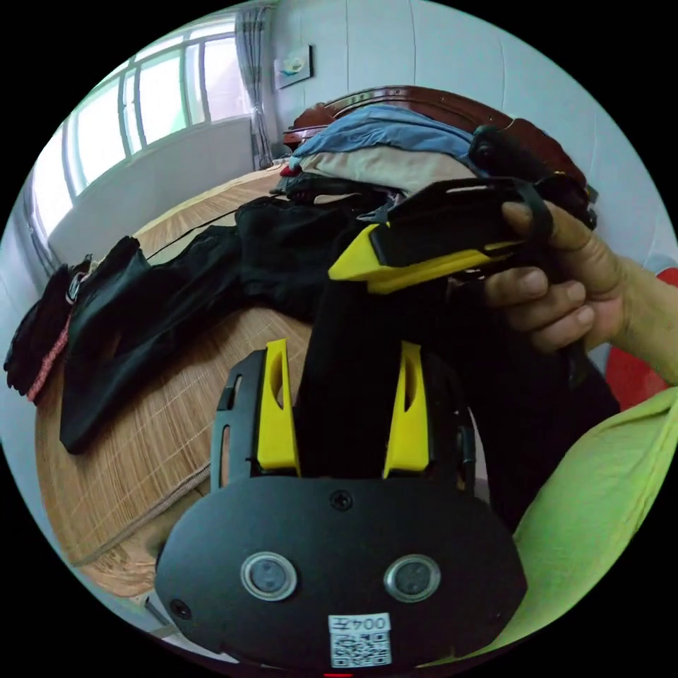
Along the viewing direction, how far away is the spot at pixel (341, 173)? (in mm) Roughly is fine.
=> 703 millimeters
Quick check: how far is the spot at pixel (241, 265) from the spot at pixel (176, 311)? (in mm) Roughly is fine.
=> 231 millimeters
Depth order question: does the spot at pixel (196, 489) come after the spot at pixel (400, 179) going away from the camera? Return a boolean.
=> false
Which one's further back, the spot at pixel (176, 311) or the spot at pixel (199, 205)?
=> the spot at pixel (199, 205)
